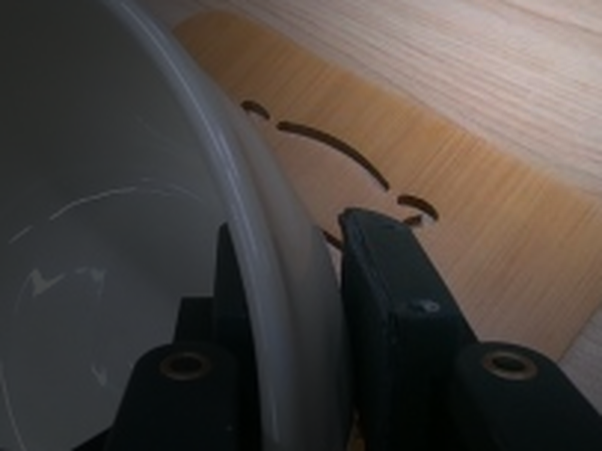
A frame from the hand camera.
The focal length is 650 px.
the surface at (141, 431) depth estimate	0.060 metres
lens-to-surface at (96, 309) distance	0.169 metres
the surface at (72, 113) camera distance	0.158 metres
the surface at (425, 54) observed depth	0.181 metres
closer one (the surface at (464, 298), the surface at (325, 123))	The surface at (464, 298)
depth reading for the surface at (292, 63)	0.183 metres
